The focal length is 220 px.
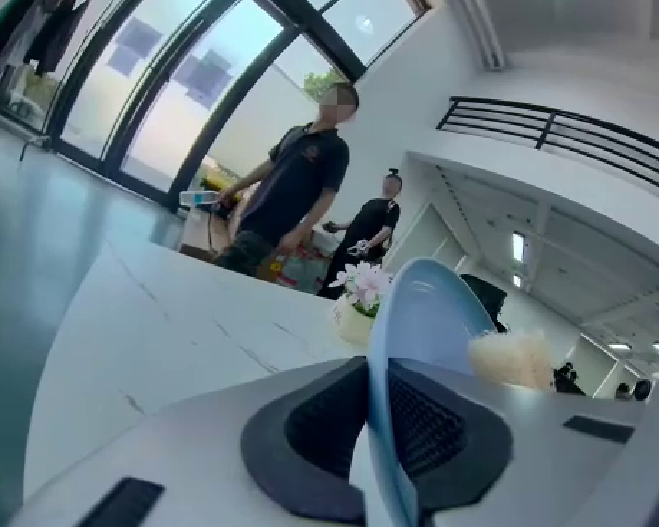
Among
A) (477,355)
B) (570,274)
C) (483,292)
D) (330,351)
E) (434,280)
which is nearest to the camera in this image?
(477,355)

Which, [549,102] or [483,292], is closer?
[483,292]

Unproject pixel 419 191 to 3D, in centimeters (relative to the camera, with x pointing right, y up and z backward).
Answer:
(151.9, 123.3, -335.9)

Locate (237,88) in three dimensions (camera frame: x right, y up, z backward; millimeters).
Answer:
(-1025, 1781, -1837)

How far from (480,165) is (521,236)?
1443mm

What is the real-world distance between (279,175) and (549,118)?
3197 mm

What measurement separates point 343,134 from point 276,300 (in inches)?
97.33

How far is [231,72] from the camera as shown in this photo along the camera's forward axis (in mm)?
1733

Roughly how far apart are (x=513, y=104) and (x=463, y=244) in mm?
3556

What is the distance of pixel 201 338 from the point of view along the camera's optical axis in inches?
11.63

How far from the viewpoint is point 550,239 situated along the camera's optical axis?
215.6 centimetres

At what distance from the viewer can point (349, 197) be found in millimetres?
2803

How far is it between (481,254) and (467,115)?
3.998 metres

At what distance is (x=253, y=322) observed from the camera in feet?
1.312

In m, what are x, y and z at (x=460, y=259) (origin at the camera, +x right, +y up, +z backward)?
(3.451, 0.089, -5.104)

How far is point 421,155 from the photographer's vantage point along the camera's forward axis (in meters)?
2.701

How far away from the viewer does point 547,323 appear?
144.76 inches

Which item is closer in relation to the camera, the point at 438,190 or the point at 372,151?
the point at 372,151

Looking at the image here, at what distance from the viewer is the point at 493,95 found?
217.0cm

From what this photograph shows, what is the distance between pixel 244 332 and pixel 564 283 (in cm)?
547.4

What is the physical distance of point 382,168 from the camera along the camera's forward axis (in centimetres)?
280.4

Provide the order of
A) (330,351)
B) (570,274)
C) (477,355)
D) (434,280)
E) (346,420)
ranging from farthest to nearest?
(570,274) → (330,351) → (434,280) → (477,355) → (346,420)

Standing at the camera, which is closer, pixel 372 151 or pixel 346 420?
pixel 346 420
